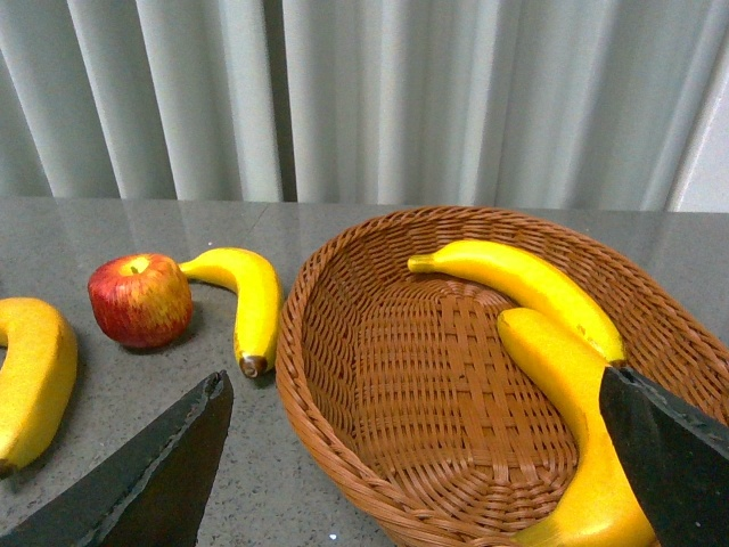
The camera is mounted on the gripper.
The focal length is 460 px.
the red apple left-right relation to gripper = Left.
fingertip line-up move for the shallow woven wicker basket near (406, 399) = Right 0.018 meters and down 0.147 meters.
the red apple axial distance ahead of gripper = 0.200 meters.
TCP advance needed to reach the shallow woven wicker basket = 0.142 meters.
finger-to-bright-yellow banana near (507, 268) gap = 0.308 meters.
